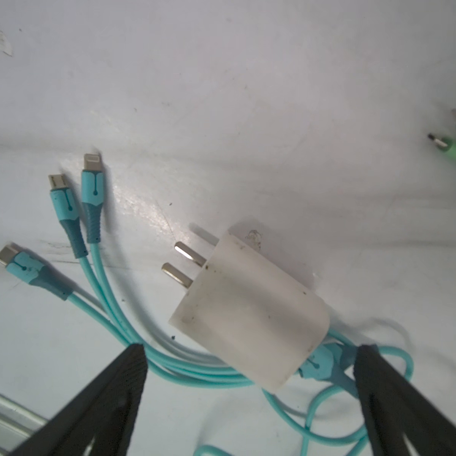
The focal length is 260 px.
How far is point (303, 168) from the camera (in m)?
0.120
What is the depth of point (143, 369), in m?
0.097
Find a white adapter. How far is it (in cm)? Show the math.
Location: (257, 319)
Edge pixels: (208, 350), (270, 262)
Apparent size = sqrt((270 - 208)**2 + (350 - 262)**2) = 108 px
Actual size ~ 4.7 cm
Distance from the camera = focal length * actual size / apparent size = 260 * 4.7 / 108 = 11.3 cm
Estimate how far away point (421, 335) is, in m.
0.144
